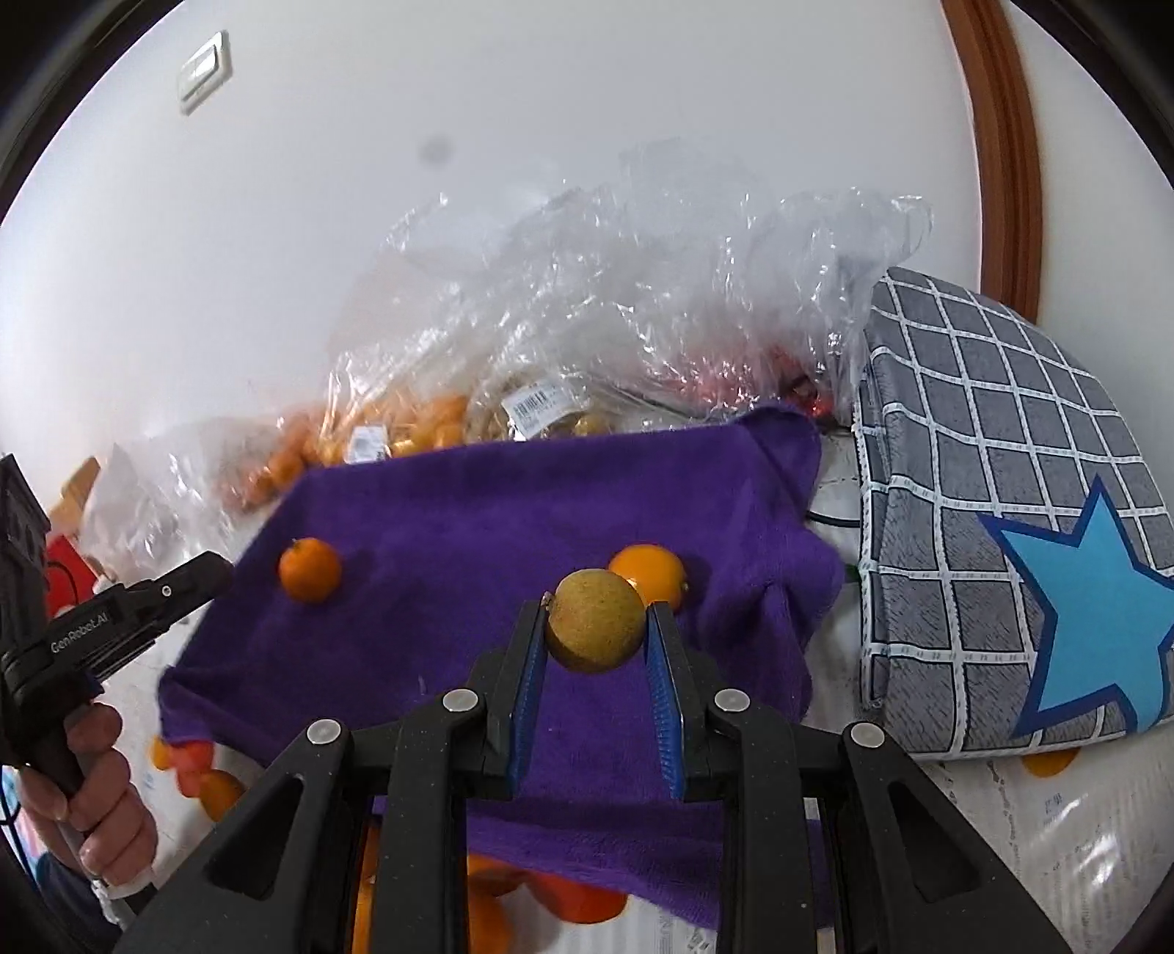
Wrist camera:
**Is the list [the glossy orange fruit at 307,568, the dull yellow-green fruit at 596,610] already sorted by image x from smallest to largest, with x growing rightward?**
Yes

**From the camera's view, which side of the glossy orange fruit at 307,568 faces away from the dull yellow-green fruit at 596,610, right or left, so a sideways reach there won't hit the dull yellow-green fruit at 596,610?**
Left

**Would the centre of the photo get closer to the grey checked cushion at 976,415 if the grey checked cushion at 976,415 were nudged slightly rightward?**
No

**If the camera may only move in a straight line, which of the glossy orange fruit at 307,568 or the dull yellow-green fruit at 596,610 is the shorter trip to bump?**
The dull yellow-green fruit

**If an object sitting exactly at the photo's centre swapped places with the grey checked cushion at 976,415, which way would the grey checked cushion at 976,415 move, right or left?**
Left

